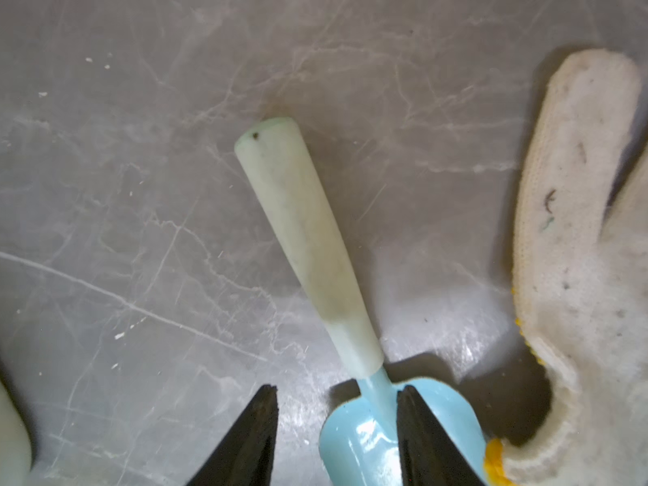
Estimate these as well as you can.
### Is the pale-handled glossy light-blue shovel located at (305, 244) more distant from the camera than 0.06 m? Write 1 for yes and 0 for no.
1

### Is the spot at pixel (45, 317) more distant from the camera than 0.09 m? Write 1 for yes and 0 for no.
1

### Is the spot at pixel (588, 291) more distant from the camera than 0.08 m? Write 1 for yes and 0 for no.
1

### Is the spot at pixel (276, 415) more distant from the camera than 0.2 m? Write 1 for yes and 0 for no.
0

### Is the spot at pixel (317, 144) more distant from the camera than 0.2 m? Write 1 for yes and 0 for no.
0

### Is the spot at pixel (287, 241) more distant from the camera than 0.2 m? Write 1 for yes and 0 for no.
0

